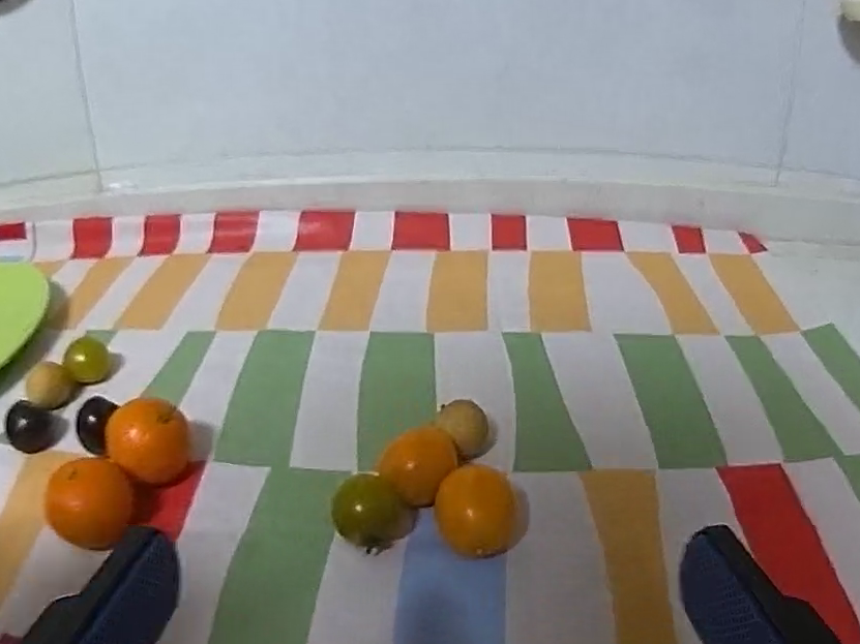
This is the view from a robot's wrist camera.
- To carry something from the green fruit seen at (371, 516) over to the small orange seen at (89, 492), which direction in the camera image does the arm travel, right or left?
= left
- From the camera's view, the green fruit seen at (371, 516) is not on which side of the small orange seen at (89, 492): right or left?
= left
